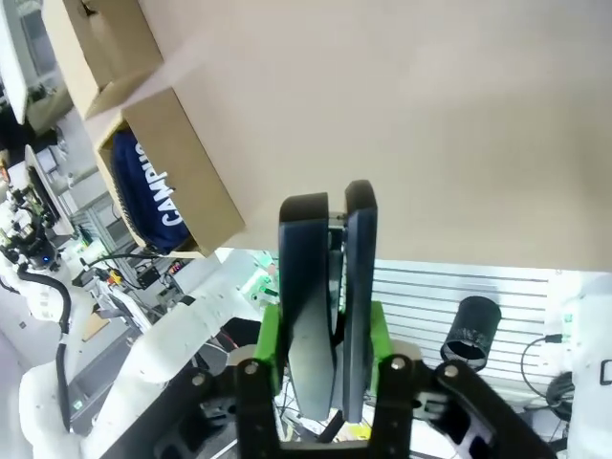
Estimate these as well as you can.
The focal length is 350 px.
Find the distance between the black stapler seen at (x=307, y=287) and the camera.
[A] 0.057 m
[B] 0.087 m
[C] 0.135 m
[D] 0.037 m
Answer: [C] 0.135 m
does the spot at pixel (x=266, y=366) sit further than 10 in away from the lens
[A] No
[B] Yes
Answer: [A] No
